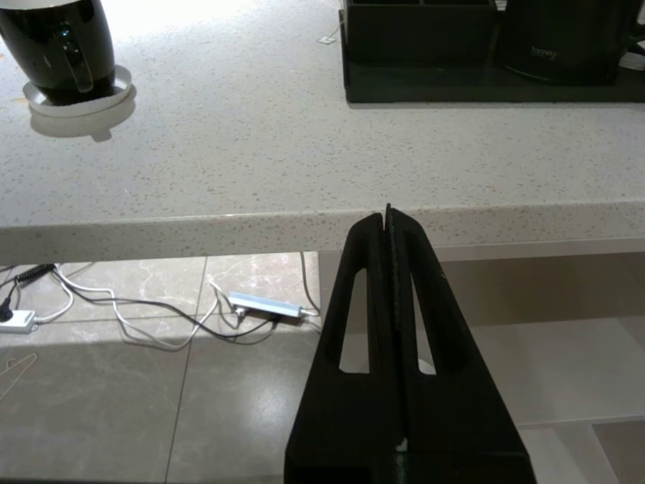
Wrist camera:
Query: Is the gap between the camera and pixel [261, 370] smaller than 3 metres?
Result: Yes.
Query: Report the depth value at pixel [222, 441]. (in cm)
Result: About 111.9 centimetres.
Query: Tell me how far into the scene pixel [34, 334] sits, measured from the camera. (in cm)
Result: About 134.4 centimetres.
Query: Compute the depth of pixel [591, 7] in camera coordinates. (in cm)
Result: About 43.7 centimetres.
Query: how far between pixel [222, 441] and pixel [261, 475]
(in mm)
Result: About 129 millimetres.
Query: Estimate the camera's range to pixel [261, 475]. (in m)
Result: About 1.062 metres.
